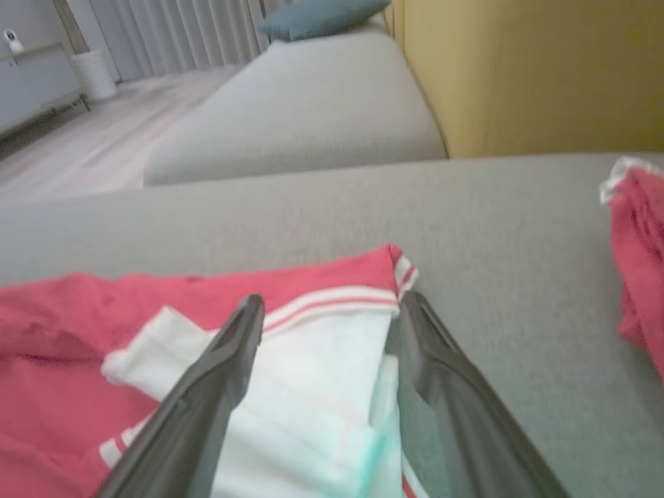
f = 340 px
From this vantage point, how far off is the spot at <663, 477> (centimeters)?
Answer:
Roughly 13 centimetres.
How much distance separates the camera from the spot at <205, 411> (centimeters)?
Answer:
Roughly 7 centimetres.
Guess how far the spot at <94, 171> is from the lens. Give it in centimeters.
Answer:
Roughly 162 centimetres.
